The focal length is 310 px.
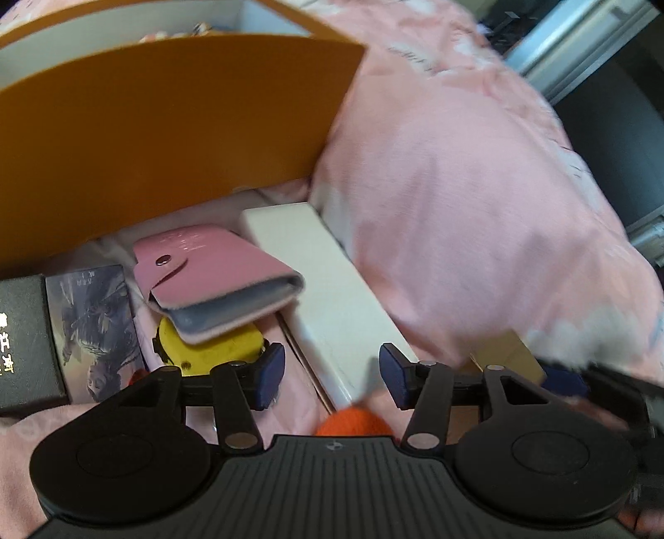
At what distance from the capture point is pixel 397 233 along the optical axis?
0.196 m

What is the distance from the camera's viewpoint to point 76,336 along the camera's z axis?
5.23 inches

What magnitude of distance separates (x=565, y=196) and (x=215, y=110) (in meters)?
0.229

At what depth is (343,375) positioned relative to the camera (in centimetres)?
16.3

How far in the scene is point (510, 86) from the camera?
52.0 centimetres

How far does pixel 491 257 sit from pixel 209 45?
0.190 meters

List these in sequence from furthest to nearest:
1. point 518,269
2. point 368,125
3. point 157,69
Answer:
point 368,125
point 518,269
point 157,69

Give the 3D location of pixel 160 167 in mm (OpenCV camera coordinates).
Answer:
(-94, -60, 144)

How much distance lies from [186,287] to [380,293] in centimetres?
12.7

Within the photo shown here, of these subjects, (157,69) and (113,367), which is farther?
(113,367)

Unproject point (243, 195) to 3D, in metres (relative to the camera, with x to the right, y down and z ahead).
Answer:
(-0.066, -0.060, 0.217)

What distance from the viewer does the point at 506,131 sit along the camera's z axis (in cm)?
18.6

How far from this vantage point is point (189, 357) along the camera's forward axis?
13.9 centimetres

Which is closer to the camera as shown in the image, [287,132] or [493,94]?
[287,132]

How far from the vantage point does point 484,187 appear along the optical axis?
0.173m

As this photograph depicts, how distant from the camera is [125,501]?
0.117ft

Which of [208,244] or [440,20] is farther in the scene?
[440,20]

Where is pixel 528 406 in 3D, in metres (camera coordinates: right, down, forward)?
(0.050, 0.033, 0.062)

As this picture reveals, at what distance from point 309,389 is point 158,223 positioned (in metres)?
0.146

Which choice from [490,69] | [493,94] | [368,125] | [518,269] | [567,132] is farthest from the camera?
[567,132]

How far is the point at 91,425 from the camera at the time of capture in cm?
5.2

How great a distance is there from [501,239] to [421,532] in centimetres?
17.4

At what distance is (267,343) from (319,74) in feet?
0.511
